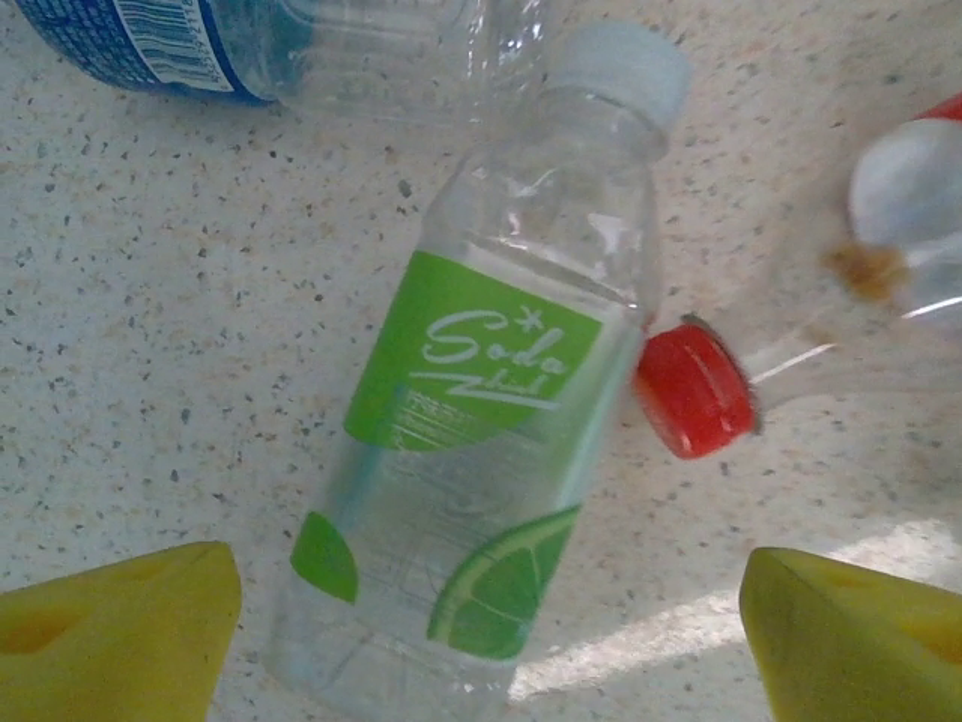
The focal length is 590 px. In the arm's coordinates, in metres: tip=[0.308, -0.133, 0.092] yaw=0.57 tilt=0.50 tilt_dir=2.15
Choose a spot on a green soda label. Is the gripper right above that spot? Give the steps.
Green soda label: at (481, 452)
Going straight down, the gripper lands at: (490, 539)
Error right in the image: about -0.002 m
Error up in the image: about 0.017 m
Image right, in the arm's axes = (cos(yaw), sin(yaw)) = (cos(0.57), sin(0.57)) = (0.842, 0.540)
Image up, in the arm's axes = (-sin(yaw), cos(yaw)) = (-0.540, 0.842)
Move = error right * image right + error up * image up = -0.002 * (0.842, 0.540) + 0.017 * (-0.540, 0.842) = (-0.011, 0.013) m
Goal = tip + move = (0.308, -0.133) + (-0.011, 0.013) = (0.297, -0.120) m
Distance to move = sqrt((-0.011)^2 + 0.013^2) = 0.017 m
Lined up (within 0.02 m)? 0.017 < 0.02, so yes
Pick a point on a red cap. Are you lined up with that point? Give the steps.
Red cap: at (692, 391)
Going straight down, the gripper lands at: (490, 539)
Error right in the image: about 0.043 m
Error up in the image: about 0.028 m
Image right, in the arm's axes = (cos(yaw), sin(yaw)) = (cos(0.57), sin(0.57)) = (0.842, 0.540)
Image up, in the arm's axes = (-sin(yaw), cos(yaw)) = (-0.540, 0.842)
Move = error right * image right + error up * image up = 0.043 * (0.842, 0.540) + 0.028 * (-0.540, 0.842) = (0.021, 0.047) m
Goal = tip + move = (0.308, -0.133) + (0.021, 0.047) = (0.329, -0.086) m
Distance to move = sqrt(0.021^2 + 0.047^2) = 0.051 m
Lined up (within 0.02 m)? 0.051 >= 0.02, so no
